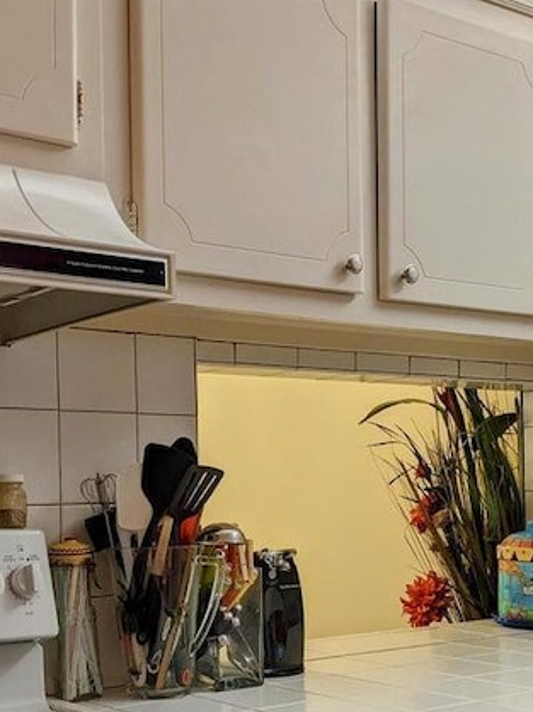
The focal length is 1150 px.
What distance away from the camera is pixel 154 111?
1613mm

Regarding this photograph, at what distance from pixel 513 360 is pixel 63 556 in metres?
1.22

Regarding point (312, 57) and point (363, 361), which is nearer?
point (312, 57)

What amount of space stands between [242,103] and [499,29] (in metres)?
0.67

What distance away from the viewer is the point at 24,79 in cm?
149

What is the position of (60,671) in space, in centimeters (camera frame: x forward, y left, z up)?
(167, 31, -47)

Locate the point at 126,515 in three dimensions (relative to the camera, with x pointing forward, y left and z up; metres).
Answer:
(1.77, 0.22, -0.25)

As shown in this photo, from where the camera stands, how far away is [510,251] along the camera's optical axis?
6.90 feet

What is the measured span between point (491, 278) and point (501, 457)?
80 cm

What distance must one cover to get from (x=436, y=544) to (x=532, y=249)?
0.89 metres

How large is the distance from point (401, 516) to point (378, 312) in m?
1.60

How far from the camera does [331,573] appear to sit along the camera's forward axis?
333 cm

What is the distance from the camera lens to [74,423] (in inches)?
71.5

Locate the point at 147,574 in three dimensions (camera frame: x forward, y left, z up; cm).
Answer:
(169, 18, -33)

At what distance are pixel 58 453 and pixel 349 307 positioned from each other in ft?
1.70

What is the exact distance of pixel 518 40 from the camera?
7.10ft

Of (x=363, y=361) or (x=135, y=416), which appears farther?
(x=363, y=361)

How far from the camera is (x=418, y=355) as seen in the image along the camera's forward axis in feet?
7.76

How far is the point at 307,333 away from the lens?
203 cm

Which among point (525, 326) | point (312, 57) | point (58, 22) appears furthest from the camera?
point (525, 326)

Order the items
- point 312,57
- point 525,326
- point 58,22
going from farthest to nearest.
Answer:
point 525,326 > point 312,57 > point 58,22

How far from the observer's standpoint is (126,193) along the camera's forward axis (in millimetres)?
1591
